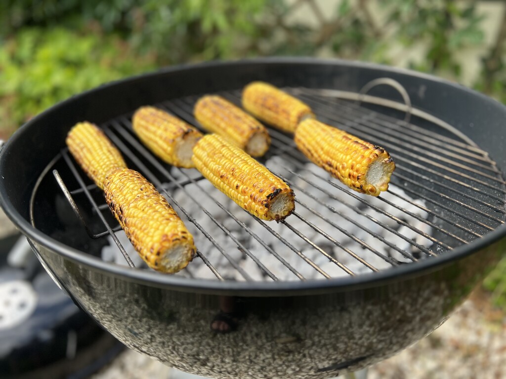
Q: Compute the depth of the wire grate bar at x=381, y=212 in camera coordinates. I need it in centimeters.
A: ~67.1 cm
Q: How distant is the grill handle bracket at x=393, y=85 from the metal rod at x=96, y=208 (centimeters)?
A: ~45.2 cm
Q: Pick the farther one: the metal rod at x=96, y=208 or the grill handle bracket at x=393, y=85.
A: the grill handle bracket
